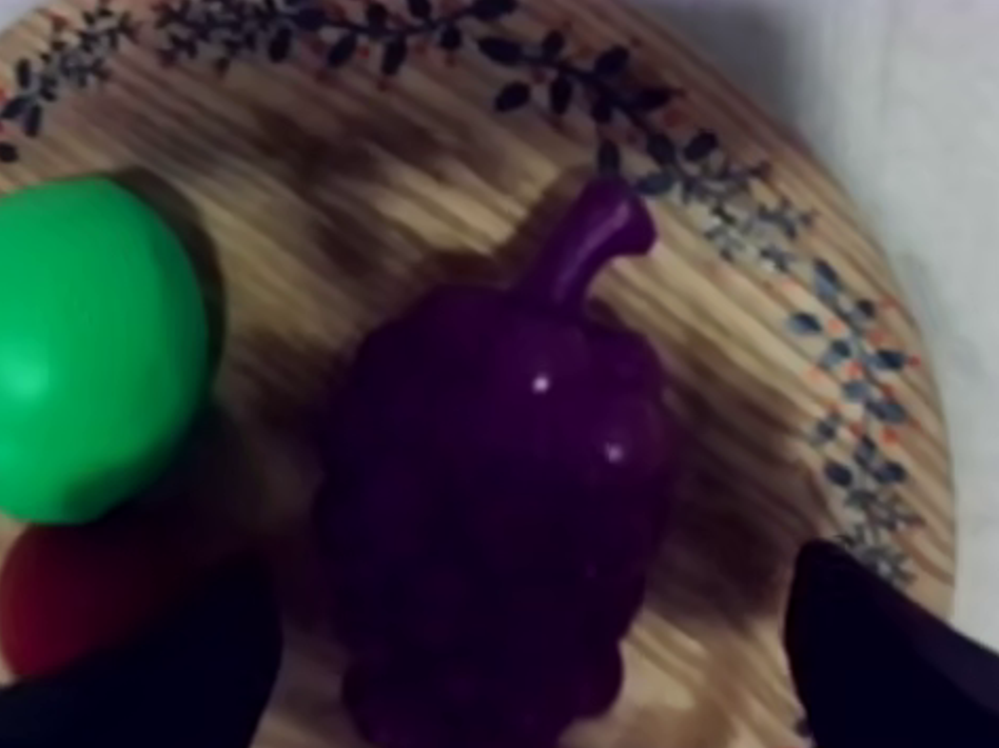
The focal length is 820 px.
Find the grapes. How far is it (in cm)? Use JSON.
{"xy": [498, 523], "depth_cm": 12.3}
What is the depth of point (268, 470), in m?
0.167
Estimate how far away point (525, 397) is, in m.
0.121
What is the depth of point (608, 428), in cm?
12.2
